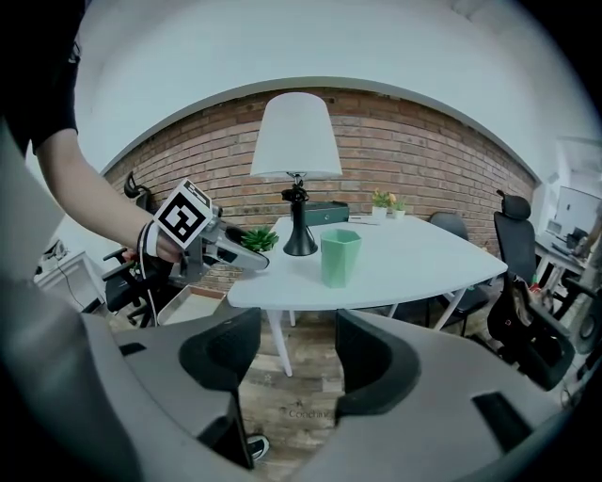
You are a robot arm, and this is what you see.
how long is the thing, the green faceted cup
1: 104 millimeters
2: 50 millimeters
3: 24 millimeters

1: 104 millimeters

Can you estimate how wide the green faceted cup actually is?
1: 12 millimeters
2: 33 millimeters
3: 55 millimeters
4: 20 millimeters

3: 55 millimeters

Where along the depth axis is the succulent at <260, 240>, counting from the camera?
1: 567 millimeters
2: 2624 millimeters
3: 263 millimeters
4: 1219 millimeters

3: 263 millimeters

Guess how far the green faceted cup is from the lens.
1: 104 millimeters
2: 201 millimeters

2: 201 millimeters

